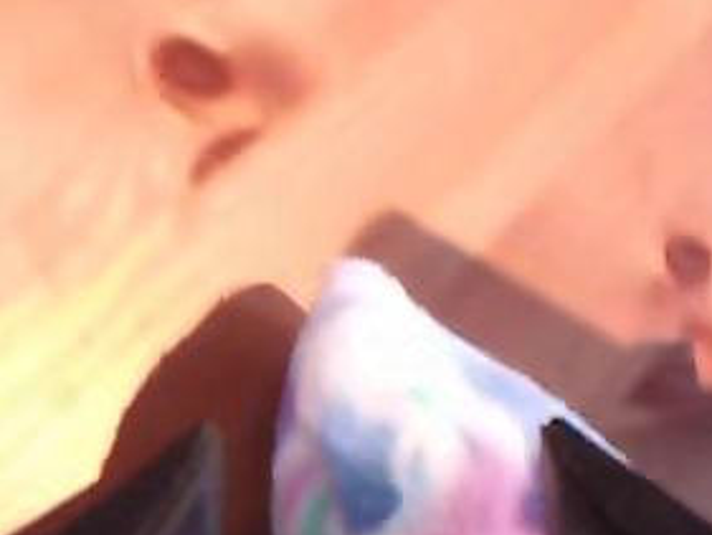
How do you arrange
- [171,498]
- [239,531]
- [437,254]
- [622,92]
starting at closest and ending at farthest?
[171,498] → [239,531] → [437,254] → [622,92]

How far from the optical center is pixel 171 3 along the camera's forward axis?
213 mm

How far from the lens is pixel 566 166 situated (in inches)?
10.16

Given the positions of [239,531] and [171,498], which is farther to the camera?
[239,531]

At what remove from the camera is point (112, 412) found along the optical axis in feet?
0.63

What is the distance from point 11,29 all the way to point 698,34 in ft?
0.58

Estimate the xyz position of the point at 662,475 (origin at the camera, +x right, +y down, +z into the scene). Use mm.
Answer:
(67, 45, 254)

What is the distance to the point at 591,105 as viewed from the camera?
0.27 m

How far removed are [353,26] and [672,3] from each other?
0.325 ft

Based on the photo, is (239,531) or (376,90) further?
(376,90)

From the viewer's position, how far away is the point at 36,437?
0.18m

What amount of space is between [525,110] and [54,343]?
120 millimetres

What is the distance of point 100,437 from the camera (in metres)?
0.19

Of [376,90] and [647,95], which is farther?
[647,95]

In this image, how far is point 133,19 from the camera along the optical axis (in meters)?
0.21

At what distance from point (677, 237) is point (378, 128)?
85mm

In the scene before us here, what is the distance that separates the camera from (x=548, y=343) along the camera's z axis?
0.802ft

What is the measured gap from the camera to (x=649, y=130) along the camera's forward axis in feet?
0.90

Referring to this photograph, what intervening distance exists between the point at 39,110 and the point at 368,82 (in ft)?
0.23

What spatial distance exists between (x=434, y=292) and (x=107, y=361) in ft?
0.23

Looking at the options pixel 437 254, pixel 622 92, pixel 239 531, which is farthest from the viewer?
pixel 622 92

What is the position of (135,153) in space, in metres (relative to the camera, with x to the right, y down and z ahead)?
(-0.039, -0.020, 0.203)

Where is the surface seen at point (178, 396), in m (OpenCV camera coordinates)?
(-0.031, 0.022, 0.198)
